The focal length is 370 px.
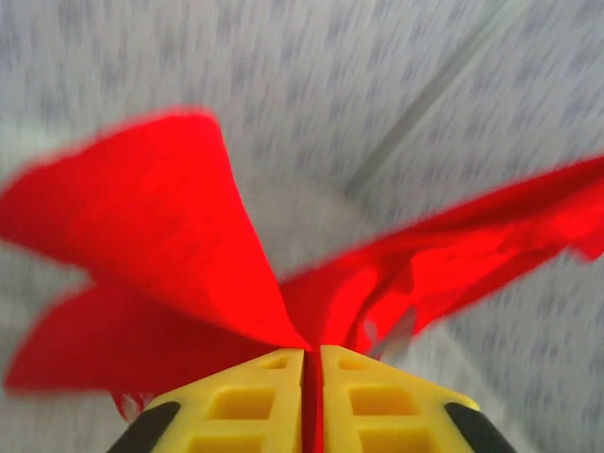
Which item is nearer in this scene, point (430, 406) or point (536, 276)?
point (430, 406)

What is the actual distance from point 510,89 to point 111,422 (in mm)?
819

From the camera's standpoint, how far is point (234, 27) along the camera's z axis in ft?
1.693

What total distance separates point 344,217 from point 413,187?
19.1 cm

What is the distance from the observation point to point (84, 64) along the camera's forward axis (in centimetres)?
46.1

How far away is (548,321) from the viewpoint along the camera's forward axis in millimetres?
661

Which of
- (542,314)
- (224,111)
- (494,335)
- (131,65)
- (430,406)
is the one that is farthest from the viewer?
(494,335)

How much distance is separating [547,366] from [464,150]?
1.449 ft

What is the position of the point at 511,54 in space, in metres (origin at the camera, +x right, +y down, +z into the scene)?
(0.401, -0.337, 0.715)

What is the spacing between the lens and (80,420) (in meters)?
0.299

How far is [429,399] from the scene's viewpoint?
0.064 m

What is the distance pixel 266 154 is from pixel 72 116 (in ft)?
1.111

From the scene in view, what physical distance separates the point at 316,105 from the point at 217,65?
21.7 cm

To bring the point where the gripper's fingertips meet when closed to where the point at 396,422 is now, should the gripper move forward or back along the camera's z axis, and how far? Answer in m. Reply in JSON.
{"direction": "back", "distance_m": 0.034}

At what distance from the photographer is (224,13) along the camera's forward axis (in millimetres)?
494

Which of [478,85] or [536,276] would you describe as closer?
[536,276]

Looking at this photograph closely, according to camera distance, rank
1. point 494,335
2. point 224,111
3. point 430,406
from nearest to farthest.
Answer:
point 430,406 < point 224,111 < point 494,335

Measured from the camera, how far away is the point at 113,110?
0.525 metres

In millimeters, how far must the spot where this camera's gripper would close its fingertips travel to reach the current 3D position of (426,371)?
568

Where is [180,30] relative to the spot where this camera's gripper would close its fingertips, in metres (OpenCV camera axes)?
(-0.168, -0.294, 0.392)

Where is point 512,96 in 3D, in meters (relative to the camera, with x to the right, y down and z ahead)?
(0.401, -0.253, 0.712)

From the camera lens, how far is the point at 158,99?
0.543 meters

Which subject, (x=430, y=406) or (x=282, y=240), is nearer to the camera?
(x=430, y=406)

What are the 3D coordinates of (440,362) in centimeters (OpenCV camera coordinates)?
(22.8, 23.2, 62.9)

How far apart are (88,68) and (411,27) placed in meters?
0.533

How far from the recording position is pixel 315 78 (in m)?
0.653

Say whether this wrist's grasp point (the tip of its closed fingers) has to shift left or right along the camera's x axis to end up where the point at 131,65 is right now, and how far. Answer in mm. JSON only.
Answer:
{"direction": "left", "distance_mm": 235}
